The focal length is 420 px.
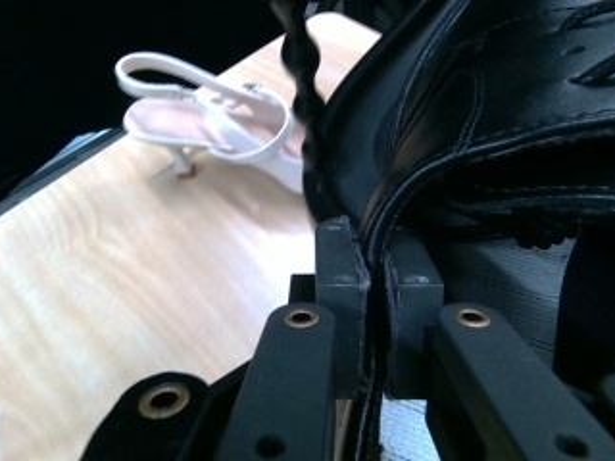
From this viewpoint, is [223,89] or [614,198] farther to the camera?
[223,89]

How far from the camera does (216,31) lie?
44.18 inches

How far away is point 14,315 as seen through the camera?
33.0cm

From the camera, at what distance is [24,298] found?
1.106 ft

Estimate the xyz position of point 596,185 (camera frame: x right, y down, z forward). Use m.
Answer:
(0.054, -0.008, 0.075)

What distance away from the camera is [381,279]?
0.287 ft

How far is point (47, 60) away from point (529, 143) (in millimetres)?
1152

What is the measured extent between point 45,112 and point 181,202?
90.2 cm

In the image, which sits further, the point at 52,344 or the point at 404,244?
the point at 52,344

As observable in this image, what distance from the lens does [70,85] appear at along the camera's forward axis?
1.035m

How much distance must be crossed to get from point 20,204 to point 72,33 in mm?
753

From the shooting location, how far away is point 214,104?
0.310 metres

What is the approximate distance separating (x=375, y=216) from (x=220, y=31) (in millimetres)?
1190

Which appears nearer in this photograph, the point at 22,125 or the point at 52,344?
the point at 52,344

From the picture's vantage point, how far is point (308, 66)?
0.553 ft

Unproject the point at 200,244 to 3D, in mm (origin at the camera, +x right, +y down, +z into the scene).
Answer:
(-85, 12, 341)

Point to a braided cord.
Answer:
[306,77]

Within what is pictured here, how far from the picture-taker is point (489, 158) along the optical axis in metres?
0.080
